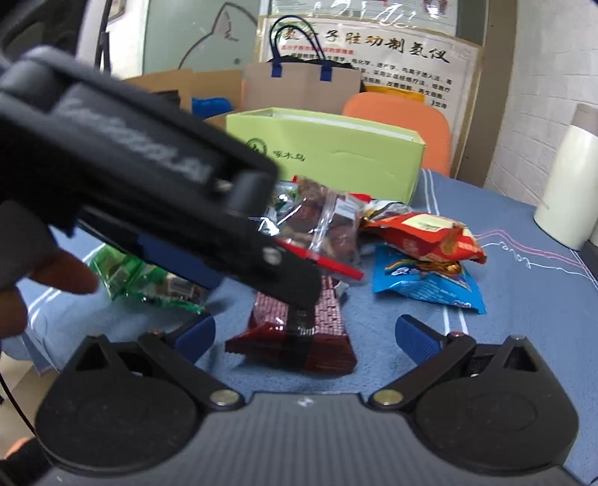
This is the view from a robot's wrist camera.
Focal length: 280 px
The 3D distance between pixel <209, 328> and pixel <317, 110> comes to 942 mm.
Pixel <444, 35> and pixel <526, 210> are 836 mm apart.
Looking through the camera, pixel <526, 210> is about 453 mm away.
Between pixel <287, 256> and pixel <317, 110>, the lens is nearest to pixel <287, 256>.
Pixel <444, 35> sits 765 mm from the camera.
